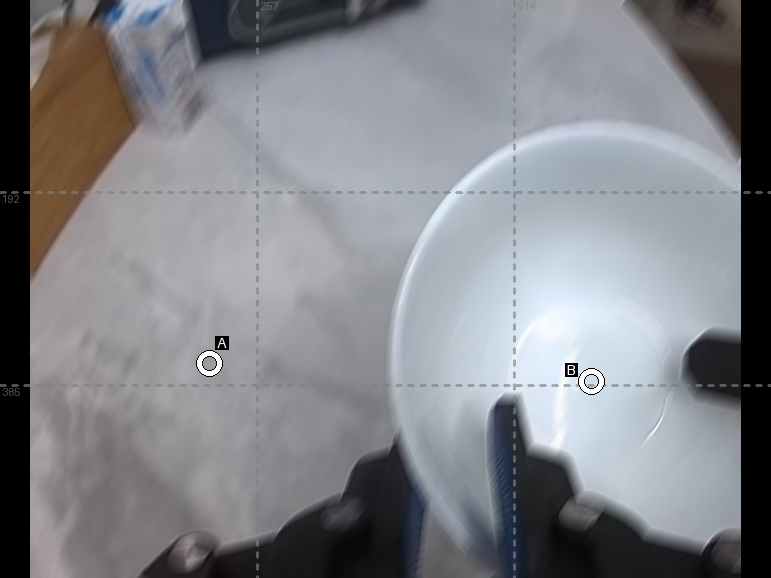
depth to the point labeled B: 0.142 m
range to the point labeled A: 0.275 m
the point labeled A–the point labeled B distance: 0.212 m
